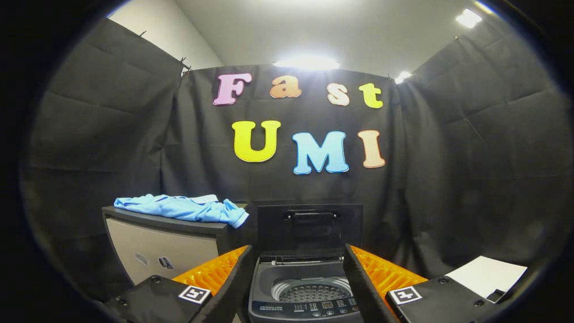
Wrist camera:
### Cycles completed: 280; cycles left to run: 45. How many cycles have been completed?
280 cycles

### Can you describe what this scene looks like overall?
A small top-loading washing machine stands open in front of black curtains, with a cabinet holding light blue fabric to its left. Large colourful letters hang on the curtain behind it, and the orange fingers of a gripper reach in from the bottom of the view.

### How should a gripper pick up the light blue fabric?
Pinch a loose fold and lift gently.

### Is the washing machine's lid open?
Yes, the lid is standing open.

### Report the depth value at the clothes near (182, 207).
roughly 14.3 in

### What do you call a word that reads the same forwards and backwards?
A palindrome

